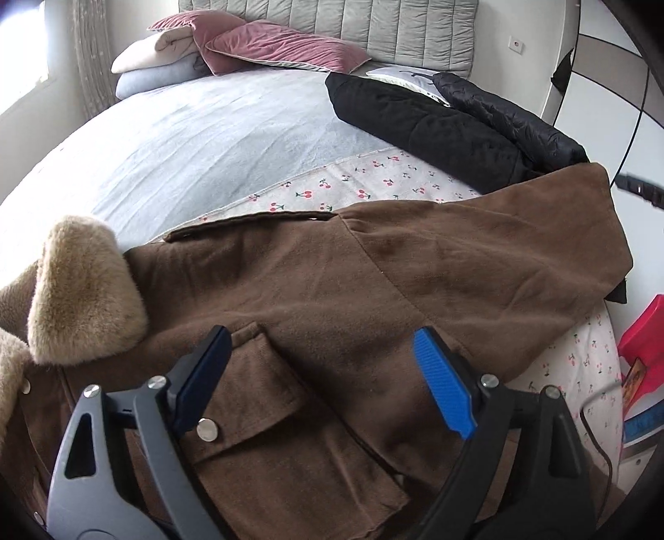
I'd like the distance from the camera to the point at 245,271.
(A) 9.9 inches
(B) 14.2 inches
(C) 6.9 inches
C
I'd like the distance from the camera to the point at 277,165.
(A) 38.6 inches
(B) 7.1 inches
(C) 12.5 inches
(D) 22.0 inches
C
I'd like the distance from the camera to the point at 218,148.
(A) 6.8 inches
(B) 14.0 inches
B
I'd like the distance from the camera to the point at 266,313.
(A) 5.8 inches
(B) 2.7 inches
A
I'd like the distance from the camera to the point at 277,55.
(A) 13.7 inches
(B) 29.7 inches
B
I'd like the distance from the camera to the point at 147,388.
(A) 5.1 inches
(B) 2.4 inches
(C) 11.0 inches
B
